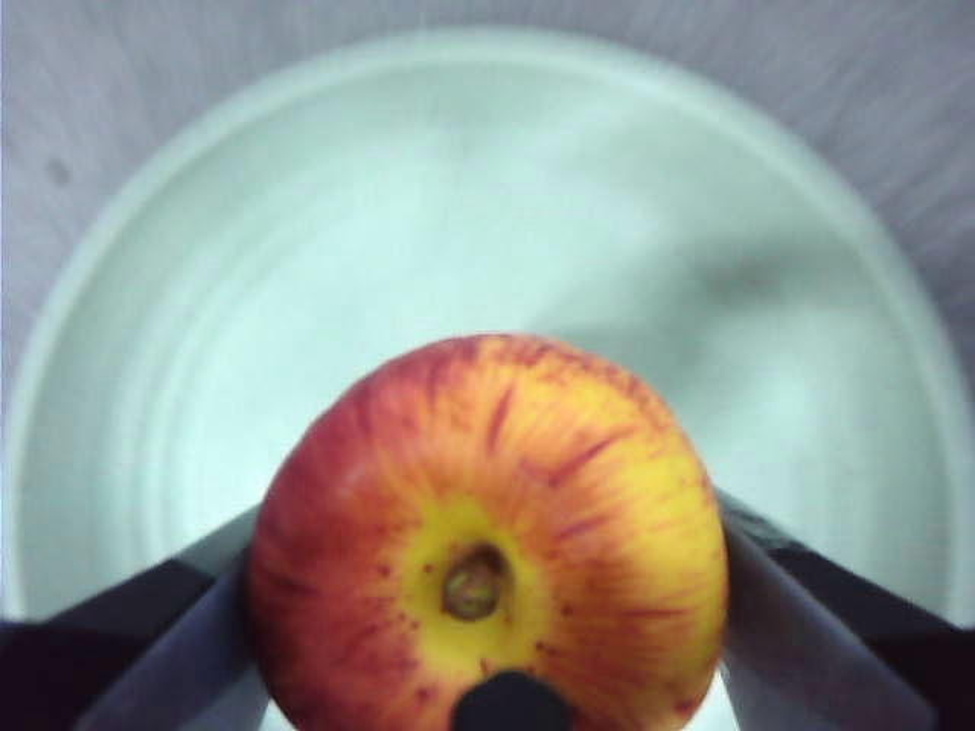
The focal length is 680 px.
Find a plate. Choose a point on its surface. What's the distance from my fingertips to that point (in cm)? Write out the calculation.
Where the fingertips would meet: at (498, 495), depth ≈ 13.4 cm
Plate: at (457, 198), depth ≈ 18.1 cm
Forward = object depth - fingertip depth = 18.1 - 13.4 = 4.7 cm
Right of the fingertips ≈ -1.1 cm
Down from the fingertips ≈ -6.9 cm
Total distance = √(forward² + right² + down²) = √(4.7² + (-1.1)² + (-6.9)²) = 8.4 cm
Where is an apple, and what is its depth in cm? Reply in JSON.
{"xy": [488, 533], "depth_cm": 8.8}
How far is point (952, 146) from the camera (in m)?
0.172
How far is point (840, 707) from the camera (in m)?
0.083
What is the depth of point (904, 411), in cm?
16.6
